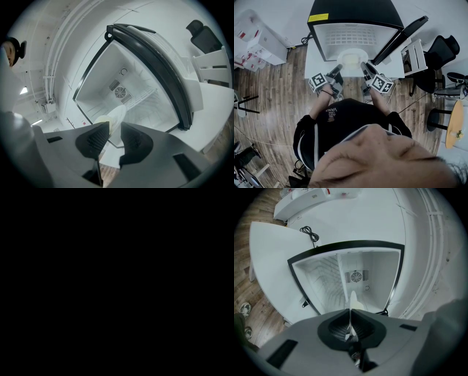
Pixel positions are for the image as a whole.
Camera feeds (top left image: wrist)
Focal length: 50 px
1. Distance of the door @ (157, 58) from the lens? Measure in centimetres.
9.8 centimetres
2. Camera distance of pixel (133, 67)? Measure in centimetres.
25.6 centimetres
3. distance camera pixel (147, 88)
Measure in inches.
11.5 inches
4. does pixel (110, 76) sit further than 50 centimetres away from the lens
no
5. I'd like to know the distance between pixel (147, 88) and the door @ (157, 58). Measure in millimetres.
216 millimetres
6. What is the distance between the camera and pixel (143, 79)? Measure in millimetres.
260 millimetres
